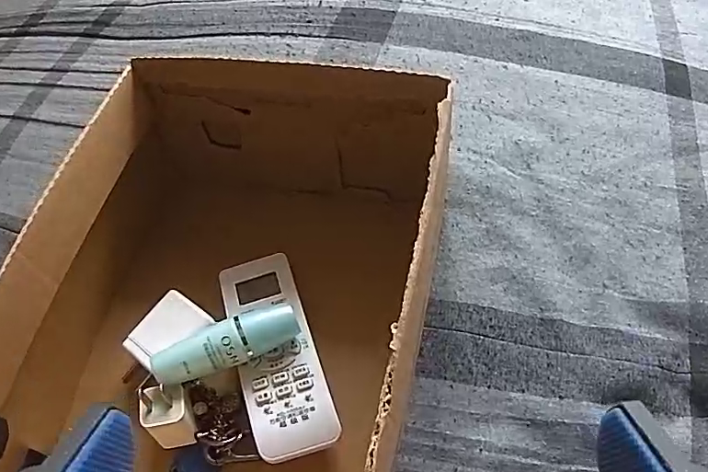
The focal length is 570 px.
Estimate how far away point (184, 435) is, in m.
0.30
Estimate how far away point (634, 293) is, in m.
0.35
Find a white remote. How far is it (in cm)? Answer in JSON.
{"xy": [290, 404], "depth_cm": 30.0}
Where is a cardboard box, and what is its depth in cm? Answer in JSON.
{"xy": [203, 167], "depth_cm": 41.7}
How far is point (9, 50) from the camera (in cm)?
55.0
